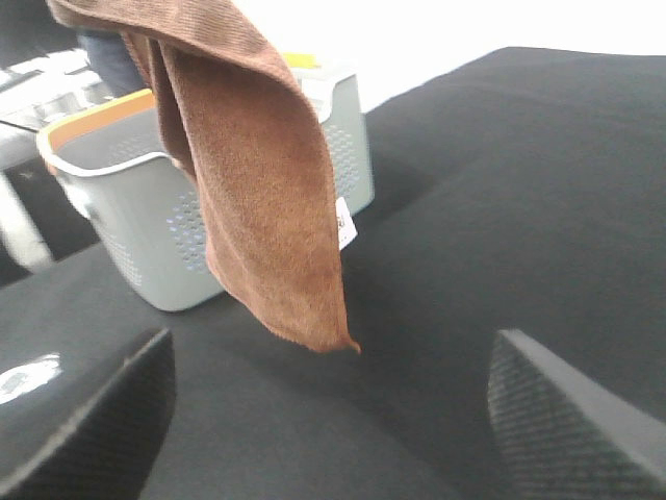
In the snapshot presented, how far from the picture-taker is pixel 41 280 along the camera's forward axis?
0.589 meters

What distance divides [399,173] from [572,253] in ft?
0.732

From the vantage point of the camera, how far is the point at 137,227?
42.1cm

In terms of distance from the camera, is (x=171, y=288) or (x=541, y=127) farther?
(x=541, y=127)

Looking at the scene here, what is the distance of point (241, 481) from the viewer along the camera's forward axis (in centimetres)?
36.0

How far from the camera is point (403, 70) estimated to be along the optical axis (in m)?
0.933

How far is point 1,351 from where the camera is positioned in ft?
1.664

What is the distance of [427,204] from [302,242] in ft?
1.085

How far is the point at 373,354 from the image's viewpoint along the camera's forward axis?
42.0cm

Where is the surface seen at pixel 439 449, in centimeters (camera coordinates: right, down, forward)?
(7.1, 14.5, 35.0)

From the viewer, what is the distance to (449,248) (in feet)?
1.646

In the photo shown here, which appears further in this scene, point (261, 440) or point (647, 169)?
point (647, 169)

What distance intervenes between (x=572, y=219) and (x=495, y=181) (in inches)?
3.76

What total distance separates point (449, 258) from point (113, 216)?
294mm

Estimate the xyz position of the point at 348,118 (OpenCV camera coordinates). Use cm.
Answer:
(1.4, -11.0, 50.4)

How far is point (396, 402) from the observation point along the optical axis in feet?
1.256

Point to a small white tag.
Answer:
(343,223)
